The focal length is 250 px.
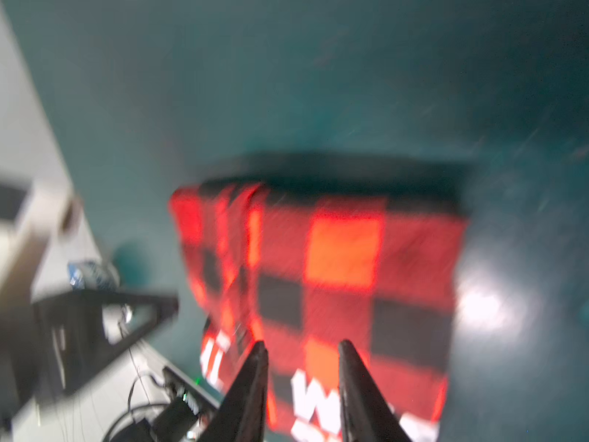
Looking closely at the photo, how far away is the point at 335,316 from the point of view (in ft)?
0.53

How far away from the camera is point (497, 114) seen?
0.376ft

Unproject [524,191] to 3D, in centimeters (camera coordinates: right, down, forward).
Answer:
(11.1, -1.3, 11.9)

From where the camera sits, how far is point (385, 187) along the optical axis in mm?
154

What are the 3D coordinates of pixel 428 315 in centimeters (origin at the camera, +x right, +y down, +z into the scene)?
(7.3, 4.8, 13.6)

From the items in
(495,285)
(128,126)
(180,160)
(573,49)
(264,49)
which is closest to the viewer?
(573,49)

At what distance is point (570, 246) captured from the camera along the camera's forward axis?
11.6cm

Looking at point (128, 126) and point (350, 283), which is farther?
point (128, 126)

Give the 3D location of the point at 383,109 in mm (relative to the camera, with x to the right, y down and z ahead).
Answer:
(52, -61, 141)

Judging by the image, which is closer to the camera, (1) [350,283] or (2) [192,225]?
(1) [350,283]

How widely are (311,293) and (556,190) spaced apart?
0.13m

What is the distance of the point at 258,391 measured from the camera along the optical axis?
7.3cm

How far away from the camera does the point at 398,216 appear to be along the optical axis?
128 mm

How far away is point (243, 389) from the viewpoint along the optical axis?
0.07m

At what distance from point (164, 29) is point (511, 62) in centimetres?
26.1

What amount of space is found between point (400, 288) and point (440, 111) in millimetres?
91

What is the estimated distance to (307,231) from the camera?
0.507 ft

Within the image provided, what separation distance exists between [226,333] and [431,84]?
244 millimetres

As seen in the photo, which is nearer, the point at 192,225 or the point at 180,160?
the point at 192,225

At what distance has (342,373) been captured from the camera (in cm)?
8.0

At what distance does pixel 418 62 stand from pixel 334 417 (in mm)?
225

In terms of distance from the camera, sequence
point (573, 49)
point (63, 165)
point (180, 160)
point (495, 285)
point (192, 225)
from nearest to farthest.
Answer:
point (573, 49) → point (495, 285) → point (192, 225) → point (180, 160) → point (63, 165)

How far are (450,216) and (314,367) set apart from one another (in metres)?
0.14
